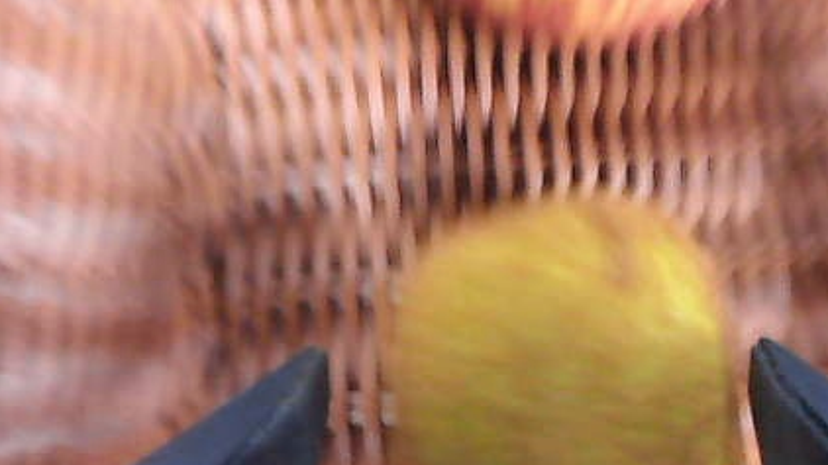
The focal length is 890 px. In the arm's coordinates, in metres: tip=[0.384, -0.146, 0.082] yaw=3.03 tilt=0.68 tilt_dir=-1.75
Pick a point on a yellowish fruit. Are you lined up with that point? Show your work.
Yellowish fruit: pixel (568, 413)
Going straight down, the gripper lands at: (550, 370)
Error right in the picture: about 0.002 m
Error up in the picture: about -0.006 m
Picture right, in the arm's axes = (cos(yaw), sin(yaw)) = (cos(3.03), sin(3.03)) = (-0.994, 0.111)
Picture up, in the arm's axes = (-sin(yaw), cos(yaw)) = (-0.111, -0.994)
Move = error right * picture right + error up * picture up = 0.002 * (-0.994, 0.111) + (-0.006) * (-0.111, -0.994) = (-0.001, 0.006) m
New position = tip + move = (0.384, -0.146) + (-0.001, 0.006) = (0.383, -0.140) m
Distance to move = sqrt((-0.001)^2 + 0.006^2) = 0.006 m
Lined up (within 0.02 m)? 0.006 < 0.02, so yes
